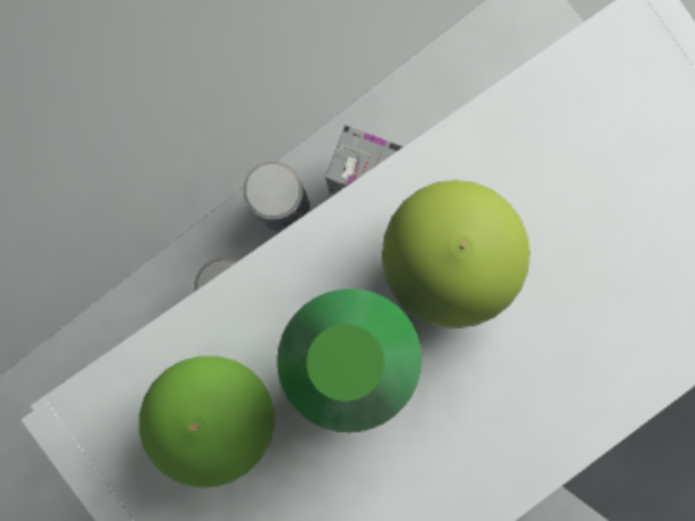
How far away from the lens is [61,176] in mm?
2120

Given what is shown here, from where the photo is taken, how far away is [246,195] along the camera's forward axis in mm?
1066

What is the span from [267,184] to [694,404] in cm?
54.9

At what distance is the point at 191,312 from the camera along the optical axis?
1.808 feet

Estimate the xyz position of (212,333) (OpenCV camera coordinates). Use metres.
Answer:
(-0.077, 0.042, 0.549)

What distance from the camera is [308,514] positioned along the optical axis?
538 millimetres

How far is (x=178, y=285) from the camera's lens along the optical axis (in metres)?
1.181

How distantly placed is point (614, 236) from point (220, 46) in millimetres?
1712

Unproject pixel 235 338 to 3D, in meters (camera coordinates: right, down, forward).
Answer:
(-0.064, 0.046, 0.549)

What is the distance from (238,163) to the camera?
6.929ft

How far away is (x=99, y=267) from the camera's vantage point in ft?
6.888

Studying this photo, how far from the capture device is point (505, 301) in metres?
0.490
